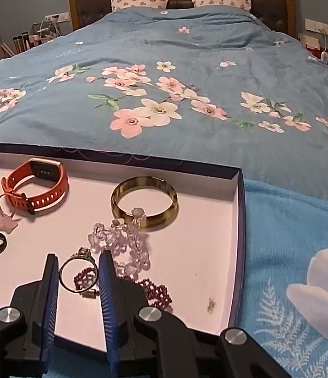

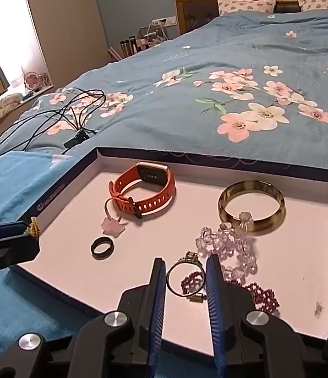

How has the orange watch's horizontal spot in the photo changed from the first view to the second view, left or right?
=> Right.
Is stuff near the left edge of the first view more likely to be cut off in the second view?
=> No.
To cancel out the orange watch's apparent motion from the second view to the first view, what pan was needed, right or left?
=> Left.
